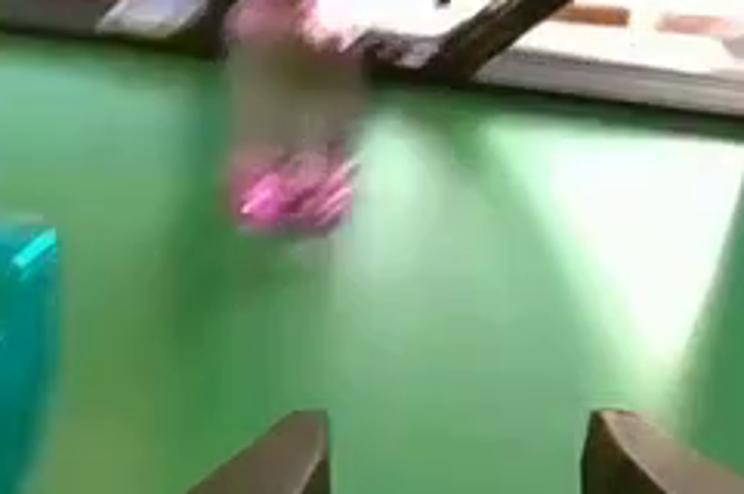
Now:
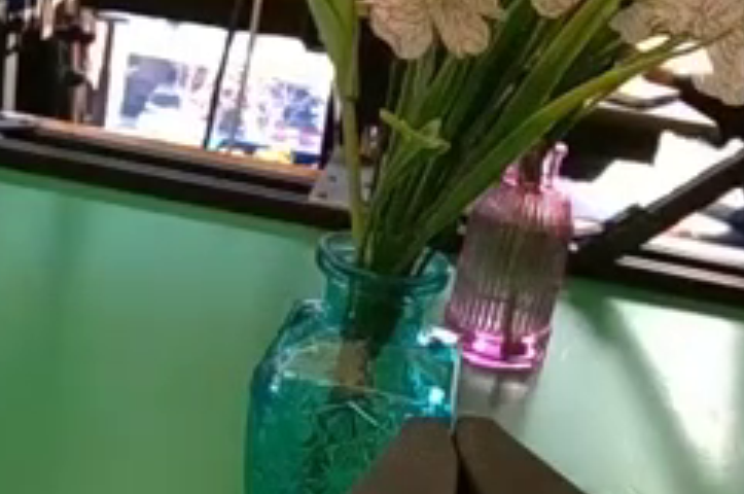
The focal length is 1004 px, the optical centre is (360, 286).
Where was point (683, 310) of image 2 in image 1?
[562, 120]
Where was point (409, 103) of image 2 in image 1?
moved
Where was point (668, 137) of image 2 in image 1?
out of view
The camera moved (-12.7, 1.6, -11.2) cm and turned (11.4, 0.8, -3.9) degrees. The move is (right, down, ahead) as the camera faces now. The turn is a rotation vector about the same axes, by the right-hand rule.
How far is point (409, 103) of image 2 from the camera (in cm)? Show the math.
In image 1: it moved, so can't triangulate
Depth by eye ≈ 31.3 cm
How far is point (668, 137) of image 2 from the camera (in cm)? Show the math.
In image 1: out of view, so can't triangulate
Depth by eye ≈ 128.9 cm
